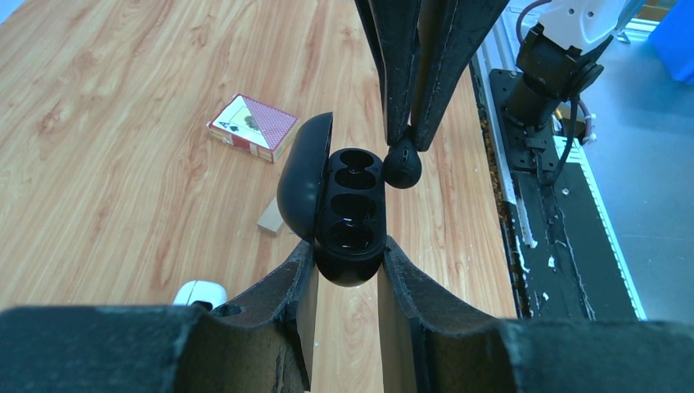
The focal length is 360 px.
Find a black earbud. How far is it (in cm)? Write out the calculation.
Pixel: (401, 166)
Endpoints: (394, 146), (408, 188)
Span in pixels = √((408 - 394)² + (188 - 146)²) = 44 px
Real span ≈ 1.8 cm
Depth = focal length · real span / span in pixels = 360 · 1.8 / 44 = 14.7 cm
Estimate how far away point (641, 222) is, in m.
0.44
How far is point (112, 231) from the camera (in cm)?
36.4
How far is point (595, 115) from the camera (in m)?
0.52
